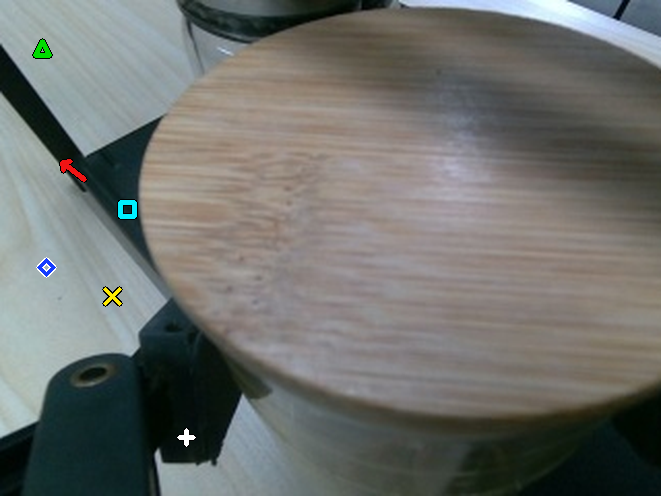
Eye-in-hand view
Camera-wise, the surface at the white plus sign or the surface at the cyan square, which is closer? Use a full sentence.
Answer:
Between the surface at the white plus sign and the surface at the cyan square, the lens is nearest to the surface at the white plus sign.
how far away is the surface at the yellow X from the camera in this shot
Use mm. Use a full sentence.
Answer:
The surface at the yellow X is at a depth of 178 millimetres.
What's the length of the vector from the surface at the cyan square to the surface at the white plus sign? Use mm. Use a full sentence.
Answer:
The 3D distance between the surface at the cyan square and the surface at the white plus sign comes to 135 millimetres.
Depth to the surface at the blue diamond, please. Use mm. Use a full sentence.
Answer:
Relative to the camera, the surface at the blue diamond sits at a depth of 189 millimetres.
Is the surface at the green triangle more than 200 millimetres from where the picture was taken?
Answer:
yep
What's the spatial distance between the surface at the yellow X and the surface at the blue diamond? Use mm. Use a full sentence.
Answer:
A string stretched from the surface at the yellow X to the surface at the blue diamond would measure 34 millimetres.
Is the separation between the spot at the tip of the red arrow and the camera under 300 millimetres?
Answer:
yep
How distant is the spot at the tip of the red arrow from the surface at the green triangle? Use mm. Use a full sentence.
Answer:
The vector from the surface at the green triangle to the spot at the tip of the red arrow has a length of 137 millimetres.
